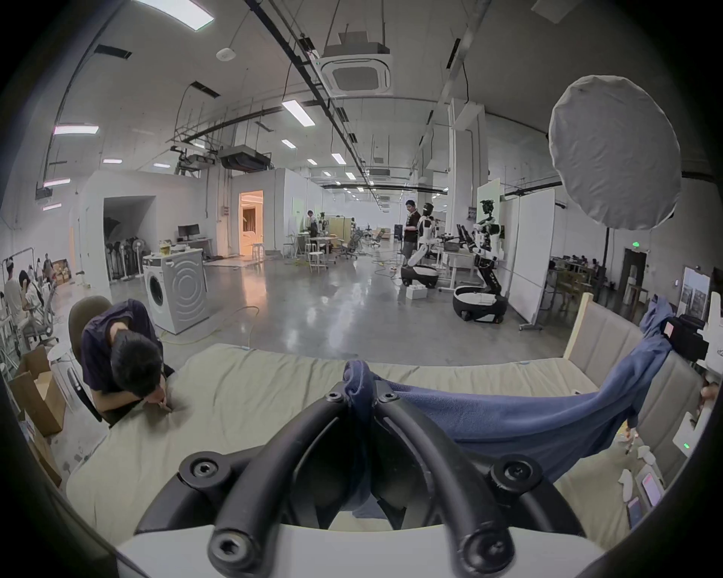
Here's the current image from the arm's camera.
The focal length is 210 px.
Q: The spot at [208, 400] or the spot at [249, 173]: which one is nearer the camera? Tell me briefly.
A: The spot at [208, 400], it seems.
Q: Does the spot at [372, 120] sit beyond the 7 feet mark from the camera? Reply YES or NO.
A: YES.
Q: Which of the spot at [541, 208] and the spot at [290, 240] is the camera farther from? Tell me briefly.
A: The spot at [290, 240] is further away.
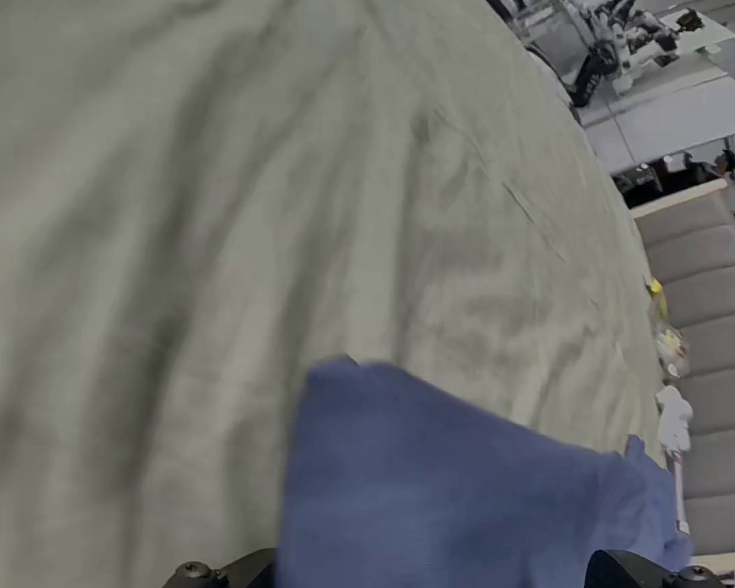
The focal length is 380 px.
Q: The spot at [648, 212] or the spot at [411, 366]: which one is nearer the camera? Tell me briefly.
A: The spot at [411, 366], it seems.
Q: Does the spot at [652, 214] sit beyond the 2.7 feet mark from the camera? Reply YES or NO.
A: YES.
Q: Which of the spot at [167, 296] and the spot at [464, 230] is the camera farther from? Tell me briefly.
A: The spot at [464, 230] is further away.
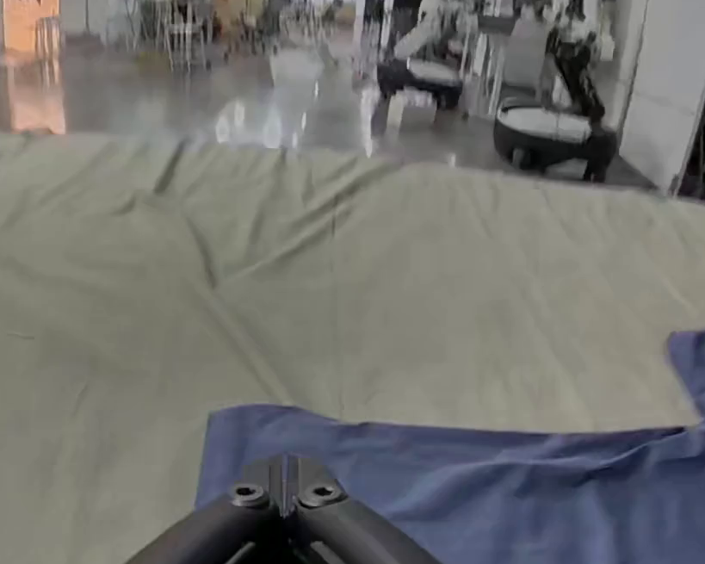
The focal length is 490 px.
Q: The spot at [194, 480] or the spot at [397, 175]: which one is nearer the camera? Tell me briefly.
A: The spot at [194, 480], it seems.
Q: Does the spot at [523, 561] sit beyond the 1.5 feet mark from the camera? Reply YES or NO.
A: NO.
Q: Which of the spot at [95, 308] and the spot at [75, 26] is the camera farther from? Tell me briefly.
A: The spot at [75, 26] is further away.
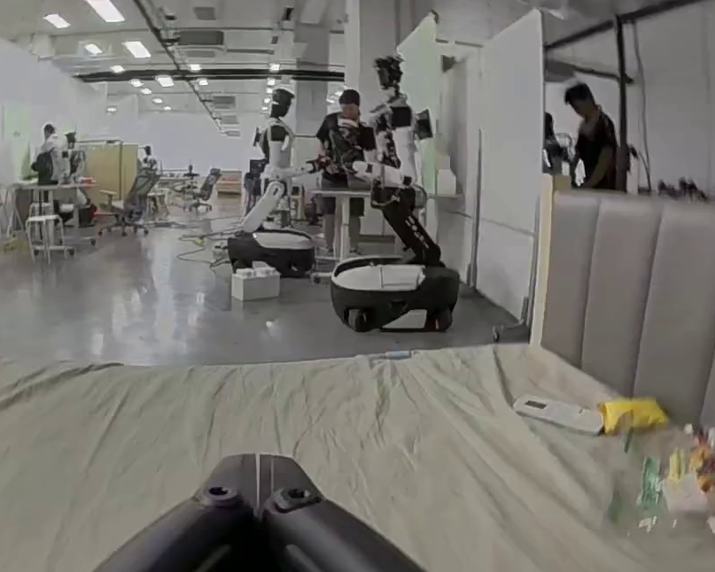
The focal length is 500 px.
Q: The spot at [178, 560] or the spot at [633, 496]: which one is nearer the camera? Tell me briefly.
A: The spot at [178, 560], it seems.
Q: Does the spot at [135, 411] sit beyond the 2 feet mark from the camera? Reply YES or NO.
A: YES.
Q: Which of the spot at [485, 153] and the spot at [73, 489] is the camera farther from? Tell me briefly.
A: The spot at [485, 153] is further away.
